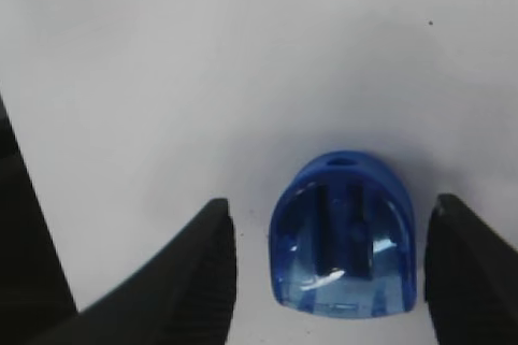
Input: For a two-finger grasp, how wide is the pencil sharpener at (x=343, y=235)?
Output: 0.037 m.
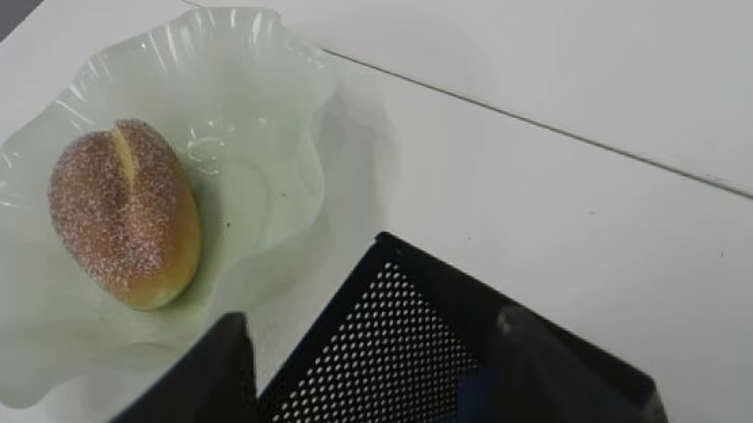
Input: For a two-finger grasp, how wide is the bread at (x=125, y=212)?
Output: 0.064 m.
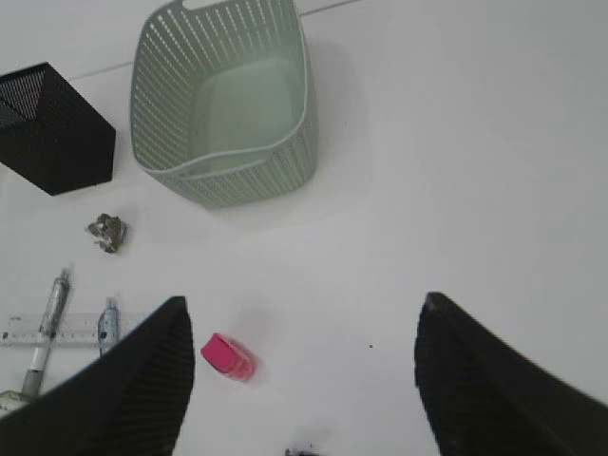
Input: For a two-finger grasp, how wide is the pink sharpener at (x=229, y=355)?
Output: 0.025 m.
